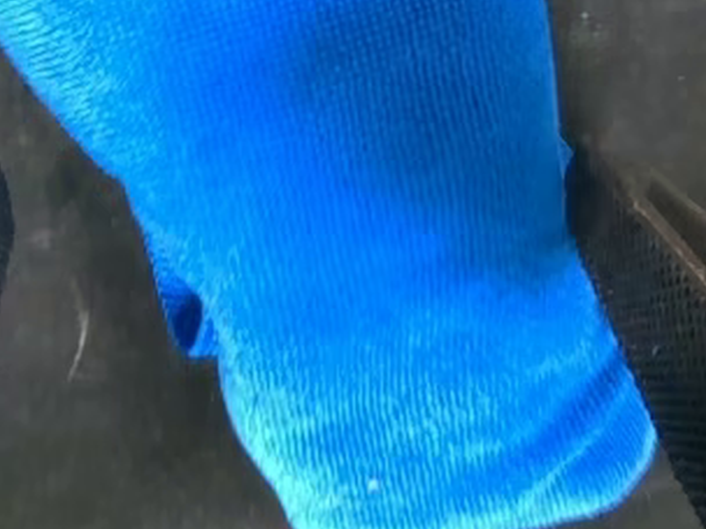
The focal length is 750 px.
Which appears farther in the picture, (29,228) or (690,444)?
(29,228)

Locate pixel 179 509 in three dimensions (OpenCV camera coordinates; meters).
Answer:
(-0.046, 0.064, 0.197)

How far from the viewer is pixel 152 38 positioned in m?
0.097

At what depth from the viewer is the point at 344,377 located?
0.121 meters

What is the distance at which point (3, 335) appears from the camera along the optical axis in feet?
0.516

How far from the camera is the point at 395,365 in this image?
0.401 feet

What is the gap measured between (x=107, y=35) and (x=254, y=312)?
0.045m

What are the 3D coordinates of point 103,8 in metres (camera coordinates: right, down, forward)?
(-0.033, -0.034, 0.094)

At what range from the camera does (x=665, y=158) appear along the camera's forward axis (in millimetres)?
195

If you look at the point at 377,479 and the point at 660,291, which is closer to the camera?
the point at 660,291

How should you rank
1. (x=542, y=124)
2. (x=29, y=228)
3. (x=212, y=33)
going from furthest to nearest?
(x=29, y=228)
(x=542, y=124)
(x=212, y=33)

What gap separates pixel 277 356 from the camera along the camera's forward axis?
0.117 metres

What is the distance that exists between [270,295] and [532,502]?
0.226 feet

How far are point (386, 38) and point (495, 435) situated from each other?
0.234 ft

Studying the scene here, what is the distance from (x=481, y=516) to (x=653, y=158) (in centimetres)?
9.9

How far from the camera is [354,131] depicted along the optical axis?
0.106 m

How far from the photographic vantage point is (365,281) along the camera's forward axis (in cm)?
11.3

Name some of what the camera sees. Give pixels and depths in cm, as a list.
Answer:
- cloth (312,135): 10.5 cm
